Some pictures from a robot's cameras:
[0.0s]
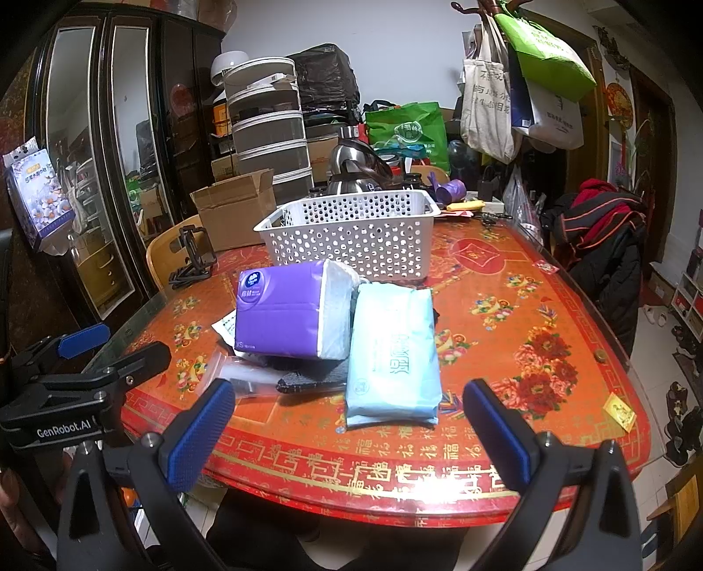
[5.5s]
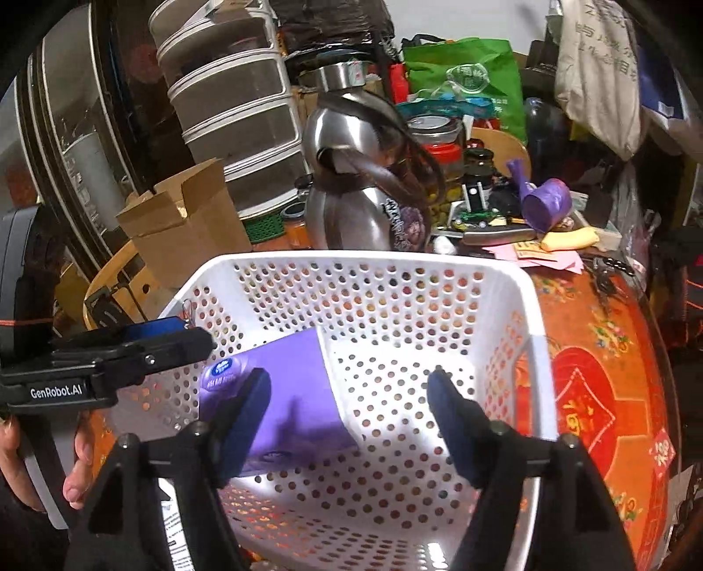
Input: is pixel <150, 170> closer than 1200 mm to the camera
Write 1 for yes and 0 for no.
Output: 1
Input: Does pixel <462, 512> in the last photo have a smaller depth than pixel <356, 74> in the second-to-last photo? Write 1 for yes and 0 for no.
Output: 1
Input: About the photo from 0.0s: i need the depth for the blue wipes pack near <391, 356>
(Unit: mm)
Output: Roughly 249 mm
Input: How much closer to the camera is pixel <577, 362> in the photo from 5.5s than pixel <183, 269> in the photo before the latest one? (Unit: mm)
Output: 378 mm
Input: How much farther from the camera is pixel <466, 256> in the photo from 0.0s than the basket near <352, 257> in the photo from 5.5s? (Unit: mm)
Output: 296 mm
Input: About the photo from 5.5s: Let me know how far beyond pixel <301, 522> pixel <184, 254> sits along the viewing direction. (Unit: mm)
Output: Roughly 244 mm
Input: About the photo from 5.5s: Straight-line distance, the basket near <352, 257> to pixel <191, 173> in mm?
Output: Roughly 396 mm
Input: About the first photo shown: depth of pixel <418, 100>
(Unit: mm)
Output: Roughly 1199 mm
